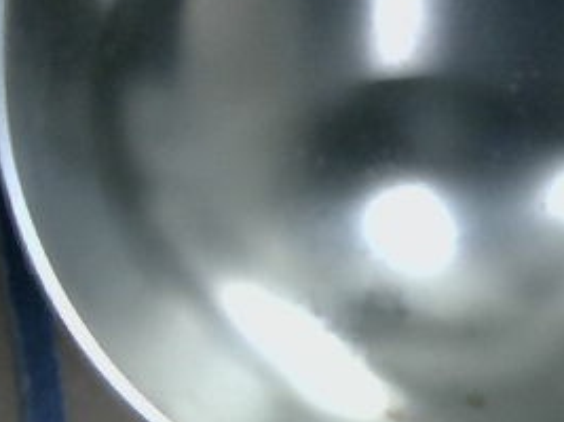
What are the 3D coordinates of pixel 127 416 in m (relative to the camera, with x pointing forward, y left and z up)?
(0.159, 0.024, -0.033)

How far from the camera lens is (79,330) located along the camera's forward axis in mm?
124

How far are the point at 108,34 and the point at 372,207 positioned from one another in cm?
4.2

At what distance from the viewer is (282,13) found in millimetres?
130

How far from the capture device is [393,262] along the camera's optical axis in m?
0.14

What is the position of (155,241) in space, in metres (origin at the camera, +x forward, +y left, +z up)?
(0.131, 0.017, -0.004)

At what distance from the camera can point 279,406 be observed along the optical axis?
4.92 inches

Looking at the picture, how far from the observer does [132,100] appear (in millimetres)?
129

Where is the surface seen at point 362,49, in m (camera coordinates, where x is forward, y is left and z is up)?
(0.133, -0.011, 0.022)

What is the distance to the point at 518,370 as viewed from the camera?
13.2 centimetres

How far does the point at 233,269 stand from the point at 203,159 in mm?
15

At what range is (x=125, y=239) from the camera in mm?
130

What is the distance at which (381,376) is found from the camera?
0.13 m

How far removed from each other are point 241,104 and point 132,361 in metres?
0.04

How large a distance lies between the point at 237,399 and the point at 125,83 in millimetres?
43

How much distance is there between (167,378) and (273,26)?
48 millimetres

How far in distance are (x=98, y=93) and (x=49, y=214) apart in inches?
0.65

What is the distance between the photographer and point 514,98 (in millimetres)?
138
